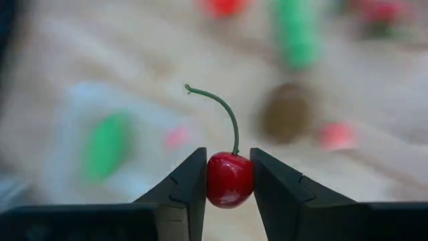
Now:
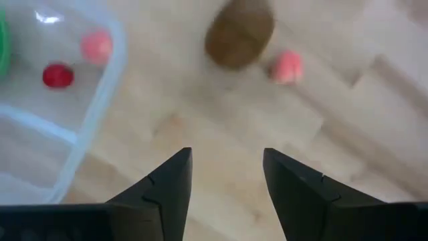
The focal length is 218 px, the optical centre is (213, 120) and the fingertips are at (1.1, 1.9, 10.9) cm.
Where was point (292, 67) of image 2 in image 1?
[341, 134]
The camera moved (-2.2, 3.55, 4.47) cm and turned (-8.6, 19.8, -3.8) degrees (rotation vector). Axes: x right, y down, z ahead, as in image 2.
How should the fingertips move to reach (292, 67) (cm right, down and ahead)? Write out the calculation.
Match in image 1: (341, 134)
Lens distortion: small
With the camera's turn undone = (341, 134) rotated by (8.6, -19.8, 3.8) degrees = (254, 106)
Disparity in y = 106 - 67 = 39 px
Pixels from centre = 106 - 120 = -14 px
Depth = (focal length · move down - pixels from centre · move ahead) / disparity = (218 · 3.55 - (-14) · 4.47) / 39 = (773.9 - (-62.58)) / 39 = 836.48 / 39 = 21.4 cm
Right of the camera = (x - centre x) · depth / focal length = (292 - 213) · 21.4 / 218 = 7.8 cm
Down from the camera = (y - centre y) · depth / focal length = (67 - 120) · 21.4 / 218 = -5.2 cm
Offset = (right, down, depth) - fingertips = (7.8, -5.2, 21.4) - (1.1, 1.9, 10.9) = (6.7, -7.1, 10.5) cm
Would the fingertips close on that exact spot? no
